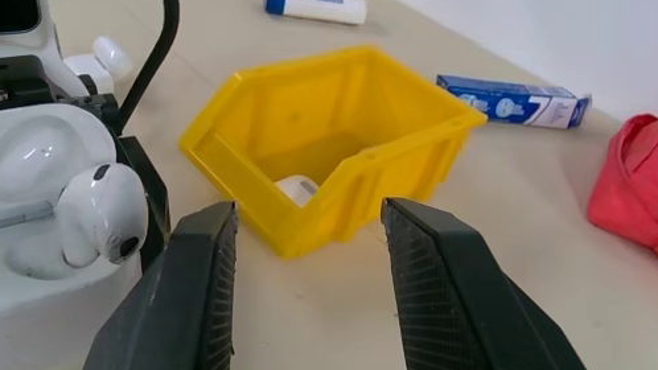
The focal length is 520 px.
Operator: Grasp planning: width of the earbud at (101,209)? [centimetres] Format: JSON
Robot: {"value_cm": 1.7}
